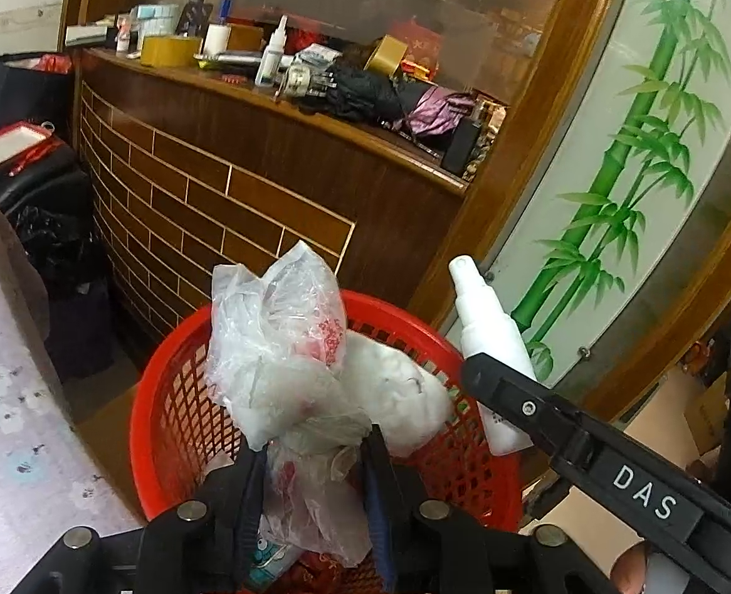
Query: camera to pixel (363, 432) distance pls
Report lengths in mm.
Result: 102 millimeters
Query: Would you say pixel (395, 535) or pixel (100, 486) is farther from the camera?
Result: Pixel (100, 486)
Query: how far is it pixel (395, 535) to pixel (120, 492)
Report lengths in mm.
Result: 164 millimeters
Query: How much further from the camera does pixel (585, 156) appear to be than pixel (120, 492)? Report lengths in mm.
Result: 276 millimeters
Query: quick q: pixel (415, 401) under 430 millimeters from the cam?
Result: Yes
